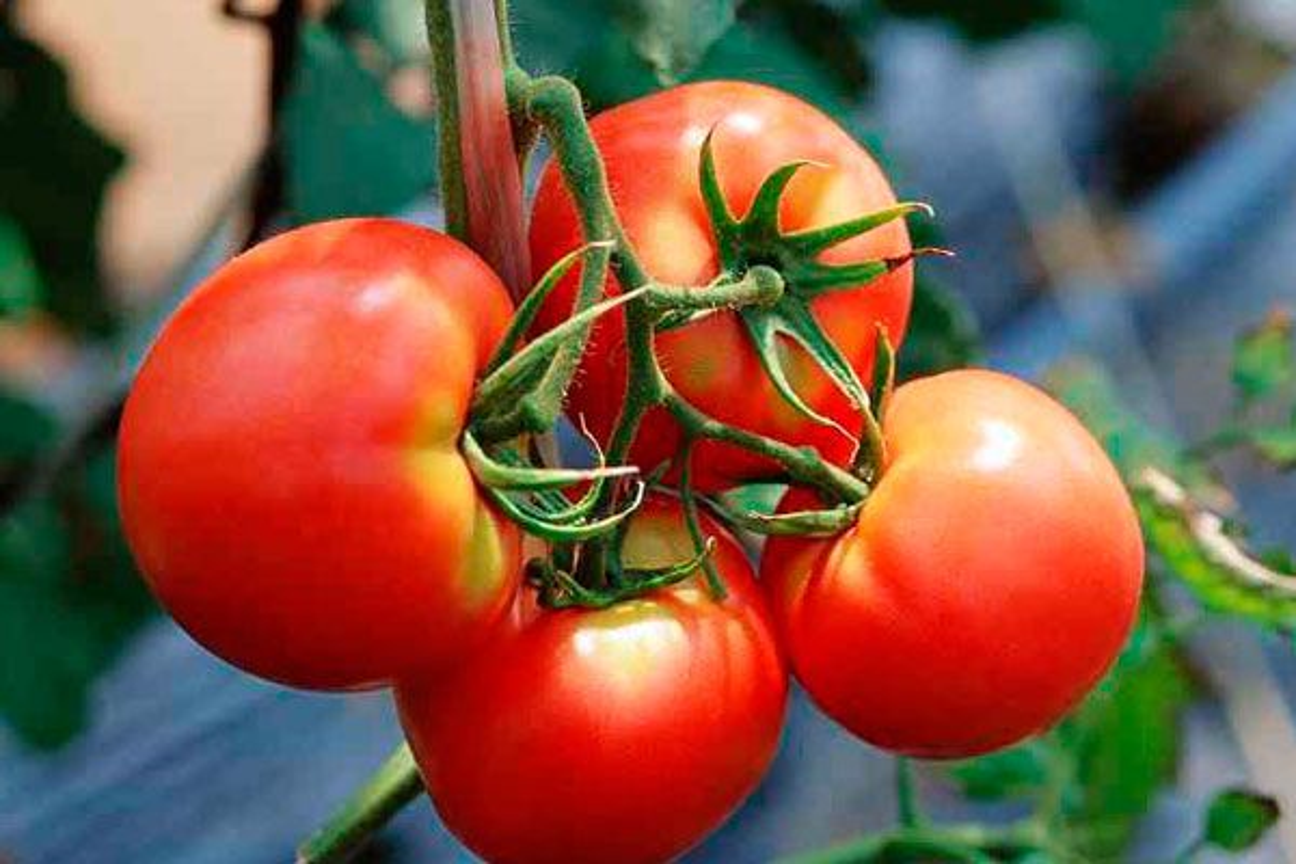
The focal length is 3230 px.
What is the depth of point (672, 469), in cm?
51.6
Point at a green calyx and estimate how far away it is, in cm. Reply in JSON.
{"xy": [795, 277], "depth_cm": 50.5}
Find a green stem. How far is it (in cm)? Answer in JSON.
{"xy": [765, 448], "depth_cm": 50.6}
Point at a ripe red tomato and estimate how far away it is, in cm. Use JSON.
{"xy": [322, 456], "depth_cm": 47.0}
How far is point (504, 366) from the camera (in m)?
0.483
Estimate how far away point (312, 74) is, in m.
0.730
